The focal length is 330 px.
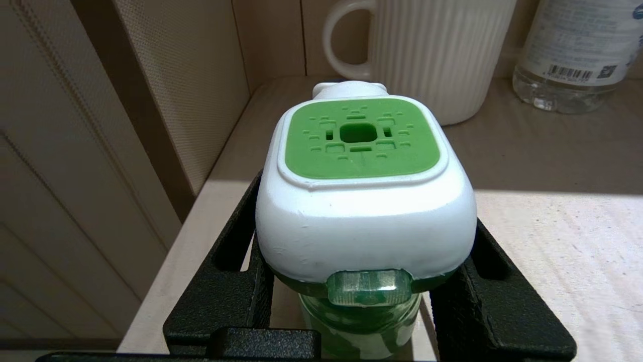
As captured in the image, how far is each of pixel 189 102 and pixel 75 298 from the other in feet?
2.13

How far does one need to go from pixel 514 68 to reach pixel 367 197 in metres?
0.28

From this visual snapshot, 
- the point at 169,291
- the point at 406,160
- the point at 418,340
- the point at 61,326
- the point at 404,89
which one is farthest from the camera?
the point at 61,326

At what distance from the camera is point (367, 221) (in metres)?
0.06

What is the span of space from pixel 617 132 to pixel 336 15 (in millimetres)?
209

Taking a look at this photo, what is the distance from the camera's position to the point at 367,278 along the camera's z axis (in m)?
0.06

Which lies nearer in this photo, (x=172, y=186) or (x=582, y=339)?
(x=582, y=339)

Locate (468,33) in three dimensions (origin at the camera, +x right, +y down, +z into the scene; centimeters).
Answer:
(8.6, -8.7, 18.9)

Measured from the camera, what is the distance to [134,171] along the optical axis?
0.42 m

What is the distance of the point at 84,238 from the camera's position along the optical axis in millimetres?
510

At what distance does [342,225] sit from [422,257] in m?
0.02

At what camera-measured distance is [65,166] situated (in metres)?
0.42

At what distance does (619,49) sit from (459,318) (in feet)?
0.79

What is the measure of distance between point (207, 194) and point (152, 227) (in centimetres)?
36.4

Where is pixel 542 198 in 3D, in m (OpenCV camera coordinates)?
(0.120, 0.007, 0.176)

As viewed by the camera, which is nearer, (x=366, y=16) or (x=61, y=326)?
(x=366, y=16)

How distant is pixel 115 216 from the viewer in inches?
18.82

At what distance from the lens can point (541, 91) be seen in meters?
0.24

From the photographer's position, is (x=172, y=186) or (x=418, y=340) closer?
(x=418, y=340)

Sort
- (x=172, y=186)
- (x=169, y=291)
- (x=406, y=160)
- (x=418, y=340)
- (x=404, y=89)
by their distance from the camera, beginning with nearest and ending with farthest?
(x=406, y=160), (x=418, y=340), (x=169, y=291), (x=172, y=186), (x=404, y=89)

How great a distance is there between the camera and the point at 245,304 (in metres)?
0.06

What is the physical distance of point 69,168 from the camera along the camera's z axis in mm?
418

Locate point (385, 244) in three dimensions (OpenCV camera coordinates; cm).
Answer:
(1.2, 1.1, 6.2)
